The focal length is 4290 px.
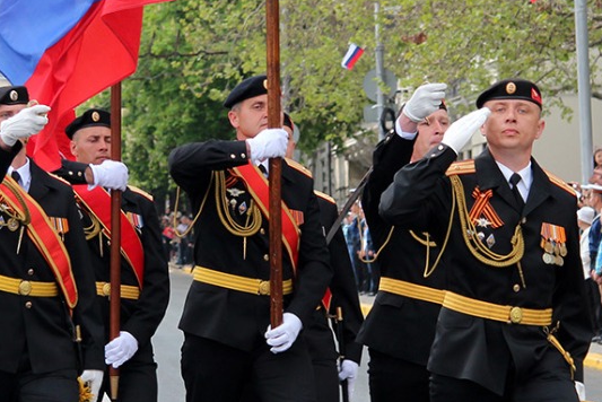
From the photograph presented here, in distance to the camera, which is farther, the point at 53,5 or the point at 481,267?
the point at 53,5

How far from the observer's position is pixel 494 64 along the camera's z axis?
79.6 meters

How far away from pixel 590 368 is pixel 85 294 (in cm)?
3090

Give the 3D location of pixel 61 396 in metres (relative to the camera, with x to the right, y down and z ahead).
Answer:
(-0.93, 0.76, 16.73)

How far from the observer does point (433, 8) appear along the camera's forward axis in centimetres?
6241

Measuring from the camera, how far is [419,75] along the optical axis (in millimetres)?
71825

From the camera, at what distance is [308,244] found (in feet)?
58.0

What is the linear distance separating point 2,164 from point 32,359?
35.5 inches

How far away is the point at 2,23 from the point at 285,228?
1.66 meters

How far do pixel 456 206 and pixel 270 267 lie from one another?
1866mm

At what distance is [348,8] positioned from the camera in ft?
237

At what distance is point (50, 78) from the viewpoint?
18110 mm

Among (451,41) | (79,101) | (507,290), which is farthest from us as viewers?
(451,41)

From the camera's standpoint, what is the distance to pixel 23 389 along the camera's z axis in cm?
1680

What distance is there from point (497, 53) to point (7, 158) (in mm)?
52688

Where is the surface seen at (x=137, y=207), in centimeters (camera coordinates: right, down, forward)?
(-76, 3, 1984)

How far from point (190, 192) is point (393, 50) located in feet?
199

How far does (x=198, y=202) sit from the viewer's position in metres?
17.5

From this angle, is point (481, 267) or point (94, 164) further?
point (94, 164)

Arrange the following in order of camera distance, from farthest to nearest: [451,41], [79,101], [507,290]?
[451,41], [79,101], [507,290]

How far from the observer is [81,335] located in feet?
56.1

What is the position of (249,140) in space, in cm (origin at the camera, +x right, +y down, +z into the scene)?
(-21, -24, 1695)

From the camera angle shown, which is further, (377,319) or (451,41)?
(451,41)
